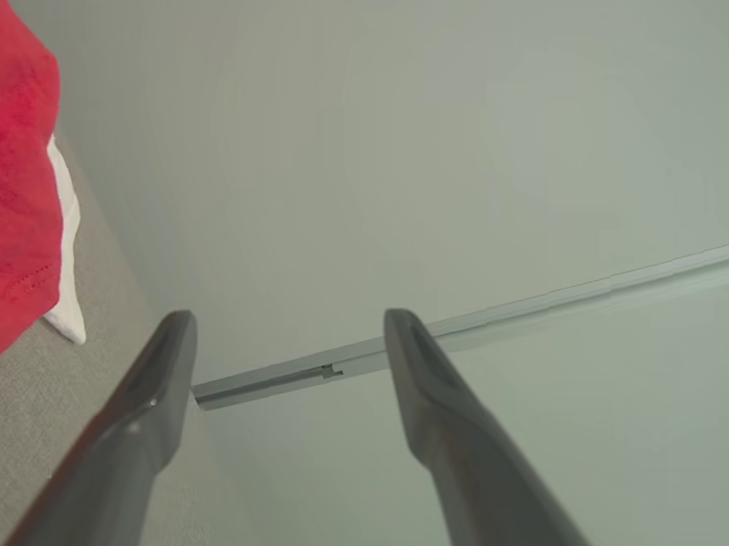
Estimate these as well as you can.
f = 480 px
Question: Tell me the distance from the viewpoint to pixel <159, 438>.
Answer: 78 mm

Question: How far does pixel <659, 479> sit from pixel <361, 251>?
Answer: 759 mm

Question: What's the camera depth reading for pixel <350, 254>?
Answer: 723 mm

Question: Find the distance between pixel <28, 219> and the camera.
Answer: 154 mm

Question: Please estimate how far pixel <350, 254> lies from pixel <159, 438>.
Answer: 647 mm

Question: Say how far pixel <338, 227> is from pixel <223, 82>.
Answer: 253 mm

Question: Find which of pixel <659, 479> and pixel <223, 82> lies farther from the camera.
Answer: pixel <659, 479>

